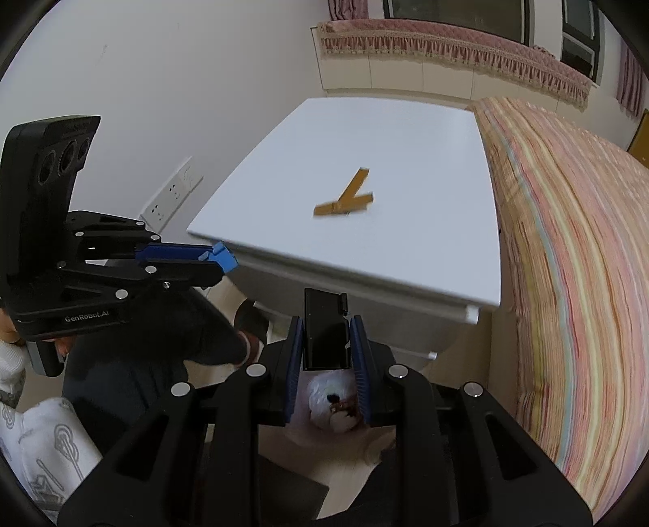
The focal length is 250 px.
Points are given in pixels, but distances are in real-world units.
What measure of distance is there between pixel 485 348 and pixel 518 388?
337mm

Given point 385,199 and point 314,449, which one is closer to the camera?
point 385,199

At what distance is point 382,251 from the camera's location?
21.4cm

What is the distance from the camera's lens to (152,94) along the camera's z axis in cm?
43.1

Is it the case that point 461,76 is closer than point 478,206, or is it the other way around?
point 478,206

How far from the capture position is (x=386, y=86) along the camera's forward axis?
1.330 meters

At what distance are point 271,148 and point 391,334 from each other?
321 mm

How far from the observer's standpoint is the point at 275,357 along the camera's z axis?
0.294ft

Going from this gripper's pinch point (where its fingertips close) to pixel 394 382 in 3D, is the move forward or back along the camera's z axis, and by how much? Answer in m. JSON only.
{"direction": "back", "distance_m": 0.056}

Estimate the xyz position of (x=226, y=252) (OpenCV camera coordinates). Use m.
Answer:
(-0.066, -0.008, 0.161)

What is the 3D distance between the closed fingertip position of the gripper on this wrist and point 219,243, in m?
0.094

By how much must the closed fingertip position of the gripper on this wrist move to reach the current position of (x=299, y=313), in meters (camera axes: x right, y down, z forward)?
(-0.039, 0.041, 0.257)

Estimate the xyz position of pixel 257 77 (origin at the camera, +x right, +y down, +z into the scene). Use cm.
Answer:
(-27.9, -78.8, 81.6)

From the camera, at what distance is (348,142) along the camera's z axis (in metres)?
0.321

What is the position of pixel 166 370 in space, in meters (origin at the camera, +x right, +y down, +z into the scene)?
(-0.214, 0.147, 0.270)

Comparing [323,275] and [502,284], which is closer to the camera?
[323,275]

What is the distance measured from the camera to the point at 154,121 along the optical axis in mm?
477

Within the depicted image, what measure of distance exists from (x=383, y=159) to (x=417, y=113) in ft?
0.550

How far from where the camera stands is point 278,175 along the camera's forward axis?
0.304 m

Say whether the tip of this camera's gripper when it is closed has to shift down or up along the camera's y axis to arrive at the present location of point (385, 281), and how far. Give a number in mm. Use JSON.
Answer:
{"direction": "up", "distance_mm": 21}

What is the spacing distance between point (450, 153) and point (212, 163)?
74.3 centimetres

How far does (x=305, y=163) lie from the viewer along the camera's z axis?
308mm

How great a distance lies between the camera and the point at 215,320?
1.316 feet

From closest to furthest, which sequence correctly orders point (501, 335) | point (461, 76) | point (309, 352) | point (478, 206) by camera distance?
1. point (309, 352)
2. point (478, 206)
3. point (501, 335)
4. point (461, 76)

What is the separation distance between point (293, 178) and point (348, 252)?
13.3 centimetres

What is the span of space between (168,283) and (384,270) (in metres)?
0.161

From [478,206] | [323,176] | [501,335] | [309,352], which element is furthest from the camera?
[501,335]
